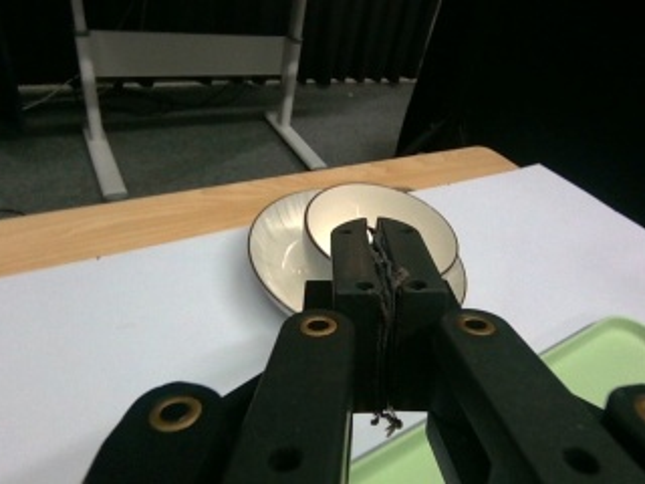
> Camera distance of the saucer seen at (281,251)? Answer in centimeters.
37.4
> Camera distance of the spot at (164,236)? Answer in centimeters.
40.6
> Camera distance of the spot at (547,81)? Answer in centimeters.
108.2
> Camera distance of the spot at (476,234)? Answer in centimeters.
46.8
> Camera distance of the spot at (166,234)? Answer in centimeters.
40.8
> Camera distance of the spot at (3,289)? Answer in centimeters.
30.7
> What's the camera depth reading for the spot at (460,400)? Answer in centimeters.
6.5
